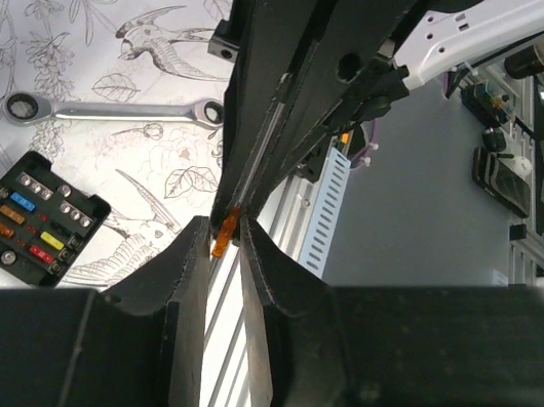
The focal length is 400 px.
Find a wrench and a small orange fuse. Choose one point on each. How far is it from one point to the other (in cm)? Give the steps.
Wrench: at (115, 112), depth ~ 41.0 cm
Small orange fuse: at (222, 237), depth ~ 15.5 cm
Offset in the image plane ~ 14.4 cm
Depth offset = 41.0 - 15.5 = 25.5 cm
Distance = sqrt(offset in the image plane**2 + depth offset**2) = sqrt(14.4**2 + 25.5**2) = 29.3 cm
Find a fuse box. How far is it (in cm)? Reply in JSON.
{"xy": [34, 219], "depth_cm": 32.7}
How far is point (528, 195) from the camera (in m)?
0.747
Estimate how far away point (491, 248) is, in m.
0.666
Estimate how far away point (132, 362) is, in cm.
5.0
